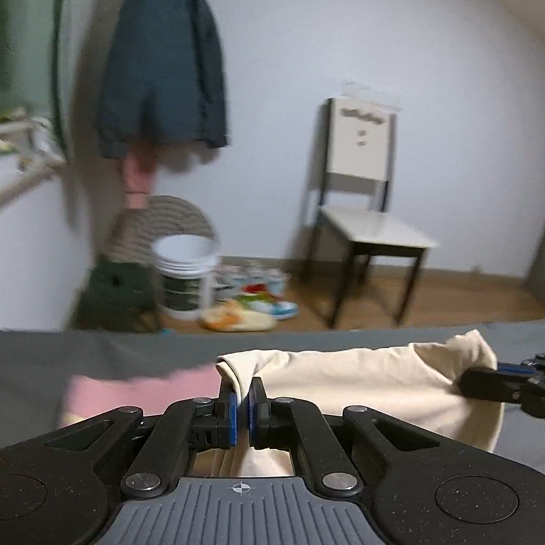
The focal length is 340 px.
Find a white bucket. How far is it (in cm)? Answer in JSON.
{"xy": [185, 259], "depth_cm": 115.1}
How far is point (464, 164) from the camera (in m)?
1.450
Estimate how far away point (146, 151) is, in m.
1.009
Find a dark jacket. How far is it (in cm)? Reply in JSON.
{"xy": [163, 86], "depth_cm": 80.0}
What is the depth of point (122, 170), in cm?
101.1
